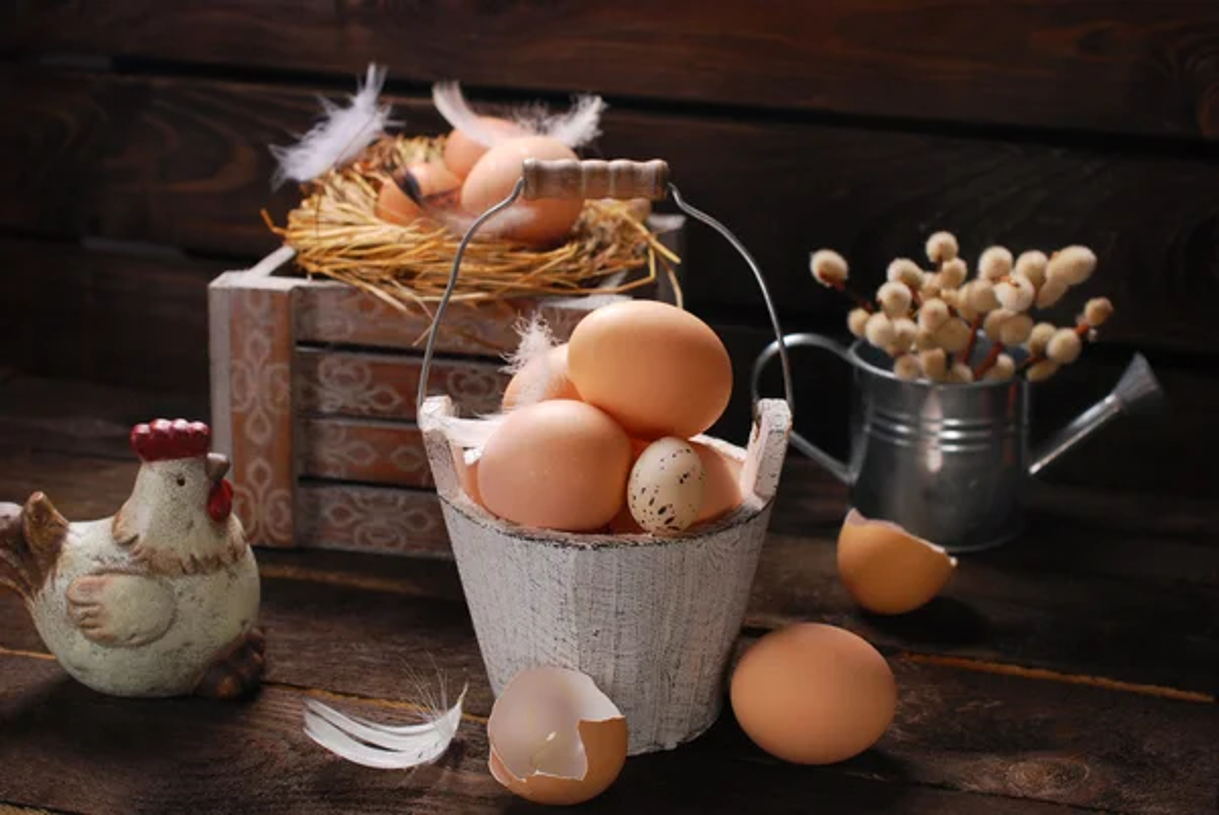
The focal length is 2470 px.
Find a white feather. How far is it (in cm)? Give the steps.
Location: (387, 736)
Edge pixels: (305, 734), (460, 726)
Size in the image = sqrt((460 - 305)^2 + (734 - 726)^2) = 155 px
True size: about 5.5 cm
Depth = focal length * true size / size in the image = 2470 * 5.5 / 155 = 87.6 cm
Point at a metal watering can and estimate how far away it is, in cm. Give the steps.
Location: (947, 444)
Edge pixels: (752, 395), (1155, 399)
Size in the image = sqrt((1155 - 752)^2 + (399 - 395)^2) = 403 px
True size: about 17.0 cm
Depth = focal length * true size / size in the image = 2470 * 17.0 / 403 = 104.2 cm
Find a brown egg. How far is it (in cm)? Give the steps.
Location: (813, 694)
Edge pixels: (732, 687), (896, 700)
Size in the image = sqrt((896 - 732)^2 + (700 - 687)^2) = 165 px
True size: about 5.7 cm
Depth = focal length * true size / size in the image = 2470 * 5.7 / 165 = 85.3 cm
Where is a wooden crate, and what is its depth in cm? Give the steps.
Location: (350, 399)
Edge pixels: (224, 452), (679, 248)
Size in the image = sqrt((679 - 224)^2 + (452 - 248)^2) = 499 px
True size: about 20.6 cm
Depth = focal length * true size / size in the image = 2470 * 20.6 / 499 = 102.0 cm
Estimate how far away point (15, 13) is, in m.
1.198
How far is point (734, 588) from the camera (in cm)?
86.7
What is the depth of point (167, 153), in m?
1.205
